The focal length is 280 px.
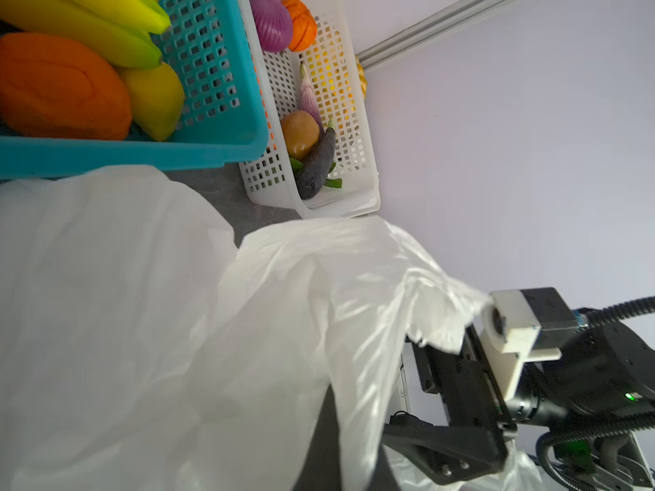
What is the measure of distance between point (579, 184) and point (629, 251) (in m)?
0.159

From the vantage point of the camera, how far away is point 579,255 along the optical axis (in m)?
0.577

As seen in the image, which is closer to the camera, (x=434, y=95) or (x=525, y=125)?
(x=525, y=125)

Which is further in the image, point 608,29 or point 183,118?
point 608,29

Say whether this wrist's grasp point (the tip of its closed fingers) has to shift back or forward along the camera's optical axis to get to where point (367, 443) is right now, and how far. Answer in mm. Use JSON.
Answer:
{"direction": "back", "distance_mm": 28}

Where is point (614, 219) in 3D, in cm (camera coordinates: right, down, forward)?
(59.2, -4.9, 54.1)

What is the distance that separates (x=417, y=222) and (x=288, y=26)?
516mm

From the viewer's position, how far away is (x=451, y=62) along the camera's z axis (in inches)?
25.31

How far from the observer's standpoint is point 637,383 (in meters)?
0.189

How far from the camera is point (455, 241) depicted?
69.6 centimetres

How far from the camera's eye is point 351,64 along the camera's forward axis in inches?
18.65

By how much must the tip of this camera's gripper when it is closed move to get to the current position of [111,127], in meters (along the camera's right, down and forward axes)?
(-0.160, -0.130, 0.113)

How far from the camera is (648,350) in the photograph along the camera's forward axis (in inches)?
8.29

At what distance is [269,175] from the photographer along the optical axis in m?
0.318

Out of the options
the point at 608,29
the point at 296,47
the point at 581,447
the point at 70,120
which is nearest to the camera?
the point at 70,120

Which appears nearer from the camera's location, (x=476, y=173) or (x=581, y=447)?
(x=581, y=447)

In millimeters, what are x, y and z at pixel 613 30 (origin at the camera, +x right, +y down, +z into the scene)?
(550, -387, 500)

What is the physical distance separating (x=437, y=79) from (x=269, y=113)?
0.569 metres

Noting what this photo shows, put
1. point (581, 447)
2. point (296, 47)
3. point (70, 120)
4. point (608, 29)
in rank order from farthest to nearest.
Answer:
point (608, 29) > point (296, 47) > point (581, 447) > point (70, 120)

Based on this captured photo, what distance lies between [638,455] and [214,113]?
49.4cm

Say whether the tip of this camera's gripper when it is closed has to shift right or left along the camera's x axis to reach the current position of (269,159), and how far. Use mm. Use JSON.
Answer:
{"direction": "left", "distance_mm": 68}

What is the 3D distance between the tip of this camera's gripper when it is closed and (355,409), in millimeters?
19

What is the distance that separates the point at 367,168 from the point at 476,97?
359 millimetres

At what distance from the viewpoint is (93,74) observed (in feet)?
0.629

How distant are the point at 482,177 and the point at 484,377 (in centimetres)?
55.3

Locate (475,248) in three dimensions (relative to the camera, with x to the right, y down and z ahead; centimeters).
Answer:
(37.3, 0.7, 67.6)

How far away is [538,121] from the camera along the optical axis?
578 mm
